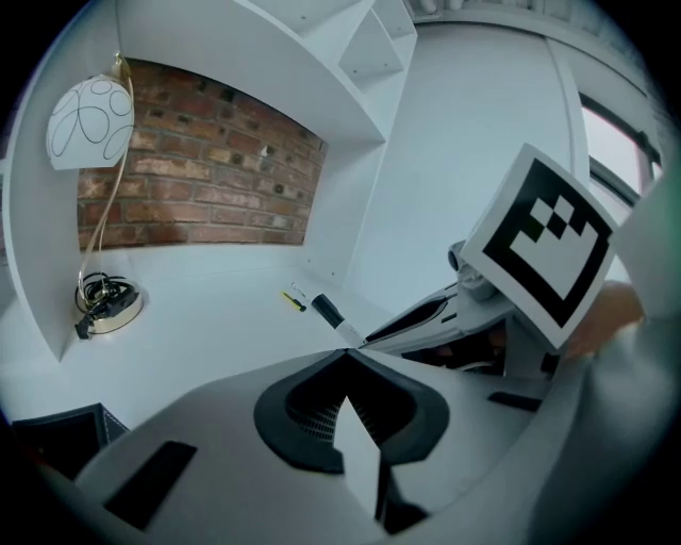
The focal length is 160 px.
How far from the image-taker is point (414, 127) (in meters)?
0.38

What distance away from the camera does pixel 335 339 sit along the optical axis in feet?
1.00

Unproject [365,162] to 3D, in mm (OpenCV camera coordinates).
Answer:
(74, -347, 468)

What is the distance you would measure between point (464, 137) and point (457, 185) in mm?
157

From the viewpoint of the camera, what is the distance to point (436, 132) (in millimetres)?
347

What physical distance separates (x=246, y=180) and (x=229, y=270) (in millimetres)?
290

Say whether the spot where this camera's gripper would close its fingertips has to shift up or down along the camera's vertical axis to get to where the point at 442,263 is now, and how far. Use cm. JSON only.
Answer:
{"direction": "up", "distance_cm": 6.7}

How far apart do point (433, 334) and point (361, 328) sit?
299 mm

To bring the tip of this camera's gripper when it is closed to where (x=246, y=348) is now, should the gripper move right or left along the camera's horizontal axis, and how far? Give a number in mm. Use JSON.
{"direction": "left", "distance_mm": 161}

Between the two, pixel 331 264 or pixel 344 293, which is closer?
pixel 344 293

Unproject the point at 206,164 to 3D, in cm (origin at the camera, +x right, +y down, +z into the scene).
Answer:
(-37.4, -28.7, 31.8)

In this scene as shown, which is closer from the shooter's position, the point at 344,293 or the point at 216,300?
the point at 216,300

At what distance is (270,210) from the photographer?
0.55 m

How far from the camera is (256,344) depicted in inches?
9.21

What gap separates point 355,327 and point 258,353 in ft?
0.71

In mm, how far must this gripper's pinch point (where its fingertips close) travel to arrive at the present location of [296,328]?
228

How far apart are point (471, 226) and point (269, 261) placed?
0.63 metres

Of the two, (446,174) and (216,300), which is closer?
(216,300)

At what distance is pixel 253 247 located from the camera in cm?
47.3

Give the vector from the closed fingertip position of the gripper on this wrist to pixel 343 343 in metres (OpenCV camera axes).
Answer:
(-0.007, 0.094, 0.188)

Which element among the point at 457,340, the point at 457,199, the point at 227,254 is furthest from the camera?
the point at 227,254

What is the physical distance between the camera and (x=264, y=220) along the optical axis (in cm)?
54.3

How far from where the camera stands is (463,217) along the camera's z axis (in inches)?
13.93

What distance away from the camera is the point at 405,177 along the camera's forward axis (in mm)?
417

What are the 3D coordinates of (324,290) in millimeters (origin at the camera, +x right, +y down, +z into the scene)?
(-59, 69, 503)

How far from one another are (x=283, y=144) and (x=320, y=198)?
0.24 m

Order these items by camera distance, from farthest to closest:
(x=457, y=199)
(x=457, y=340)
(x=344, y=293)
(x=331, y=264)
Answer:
(x=331, y=264)
(x=344, y=293)
(x=457, y=199)
(x=457, y=340)
